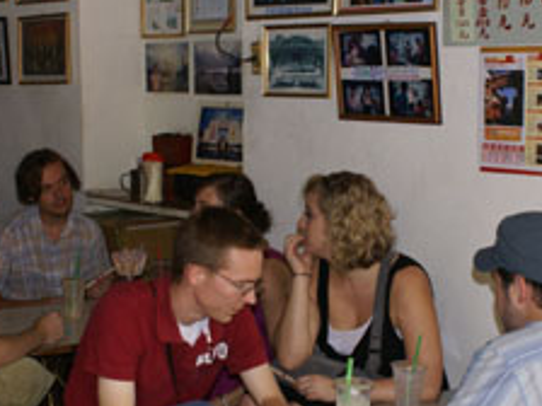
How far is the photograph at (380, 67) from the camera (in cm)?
349.6
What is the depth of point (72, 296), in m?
4.157
